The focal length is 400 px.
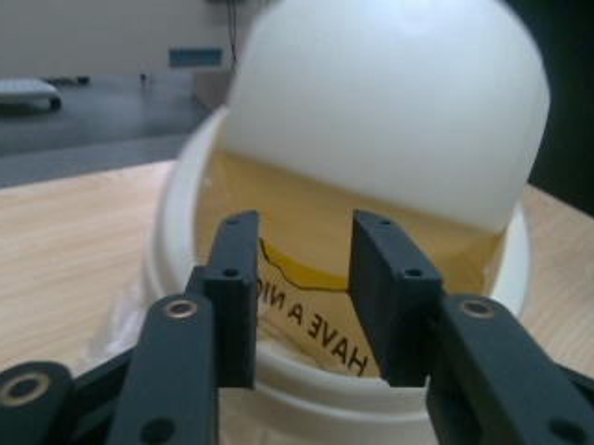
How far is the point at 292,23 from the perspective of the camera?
0.372 feet

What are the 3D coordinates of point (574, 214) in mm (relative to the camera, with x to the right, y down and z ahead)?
(346, -11, 532)

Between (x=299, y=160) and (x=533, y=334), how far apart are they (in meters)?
0.312

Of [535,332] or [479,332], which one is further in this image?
[535,332]

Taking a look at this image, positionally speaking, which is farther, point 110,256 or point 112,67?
point 112,67

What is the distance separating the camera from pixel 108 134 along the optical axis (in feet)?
5.364

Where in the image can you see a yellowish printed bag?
(316, 269)

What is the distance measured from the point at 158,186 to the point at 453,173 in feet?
1.110

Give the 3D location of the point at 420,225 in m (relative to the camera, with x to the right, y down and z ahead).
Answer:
(0.038, 0.001, 0.128)

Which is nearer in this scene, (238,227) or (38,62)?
(238,227)

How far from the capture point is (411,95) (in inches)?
4.41

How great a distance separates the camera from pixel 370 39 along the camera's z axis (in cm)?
11.1

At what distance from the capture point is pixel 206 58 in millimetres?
1518

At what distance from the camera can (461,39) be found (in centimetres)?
11.1

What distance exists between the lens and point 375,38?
0.111 m

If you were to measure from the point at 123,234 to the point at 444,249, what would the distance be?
278mm

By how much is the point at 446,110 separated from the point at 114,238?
294 mm

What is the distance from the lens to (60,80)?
195.2 cm
